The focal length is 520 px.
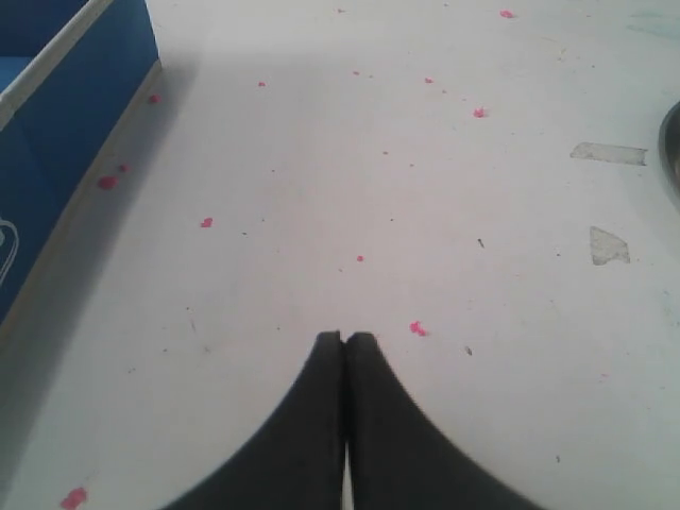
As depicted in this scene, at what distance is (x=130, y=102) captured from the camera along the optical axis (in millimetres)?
406

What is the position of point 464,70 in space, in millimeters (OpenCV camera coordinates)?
(111, -140, 461)

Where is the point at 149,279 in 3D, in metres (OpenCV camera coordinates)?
(-0.107, 0.028, 0.296)

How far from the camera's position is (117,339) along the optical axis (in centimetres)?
26.9

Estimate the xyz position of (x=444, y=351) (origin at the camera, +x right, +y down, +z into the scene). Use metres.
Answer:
(0.053, 0.061, 0.264)

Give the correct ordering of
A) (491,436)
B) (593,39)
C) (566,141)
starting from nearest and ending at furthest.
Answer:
(491,436)
(566,141)
(593,39)

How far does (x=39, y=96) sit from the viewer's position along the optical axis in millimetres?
292

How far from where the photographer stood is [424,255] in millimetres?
309

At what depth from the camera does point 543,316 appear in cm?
27.9

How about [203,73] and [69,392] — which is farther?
[203,73]

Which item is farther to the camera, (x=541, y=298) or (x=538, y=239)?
(x=538, y=239)

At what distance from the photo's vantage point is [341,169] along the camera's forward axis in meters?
0.37

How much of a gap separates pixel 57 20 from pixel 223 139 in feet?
0.58

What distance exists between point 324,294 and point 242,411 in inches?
3.00

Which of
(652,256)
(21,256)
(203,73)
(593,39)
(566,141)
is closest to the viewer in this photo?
(21,256)

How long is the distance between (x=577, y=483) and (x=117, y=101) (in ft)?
1.21

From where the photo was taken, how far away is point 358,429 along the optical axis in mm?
80

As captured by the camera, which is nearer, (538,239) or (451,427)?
(451,427)

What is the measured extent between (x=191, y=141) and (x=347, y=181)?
0.404 ft

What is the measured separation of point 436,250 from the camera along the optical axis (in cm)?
31.3

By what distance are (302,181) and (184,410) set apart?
17.0cm

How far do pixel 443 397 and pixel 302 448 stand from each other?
0.620ft

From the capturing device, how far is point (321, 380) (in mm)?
93
